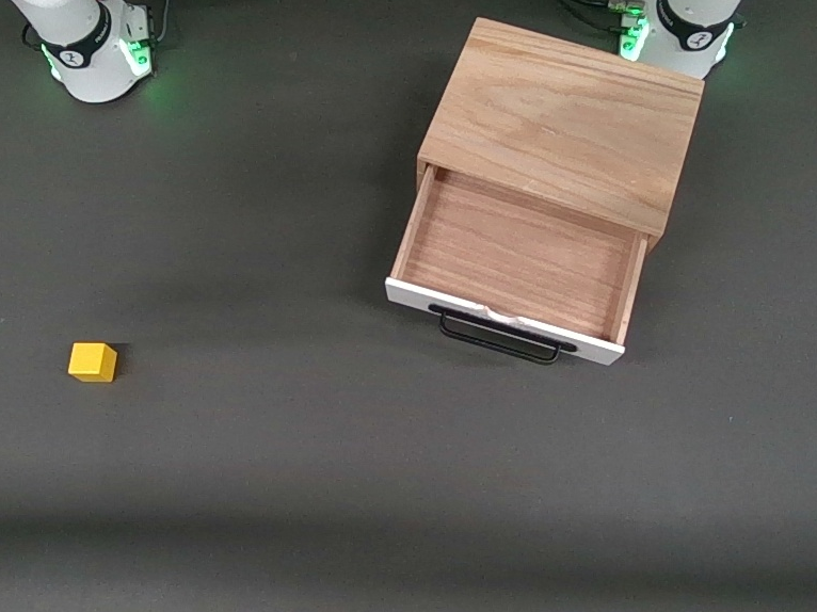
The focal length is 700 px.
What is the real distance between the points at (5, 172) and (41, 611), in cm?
72.9
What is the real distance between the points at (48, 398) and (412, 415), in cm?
55.9
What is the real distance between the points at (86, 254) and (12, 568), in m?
0.491
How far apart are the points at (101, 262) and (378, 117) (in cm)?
53.1
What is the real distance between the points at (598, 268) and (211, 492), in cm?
64.5
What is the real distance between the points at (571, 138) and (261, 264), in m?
0.518
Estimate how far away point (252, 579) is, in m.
0.975
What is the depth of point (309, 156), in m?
1.209
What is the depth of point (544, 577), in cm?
96.0
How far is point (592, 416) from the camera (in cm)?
103.3
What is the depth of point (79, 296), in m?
1.132
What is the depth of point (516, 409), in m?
1.041
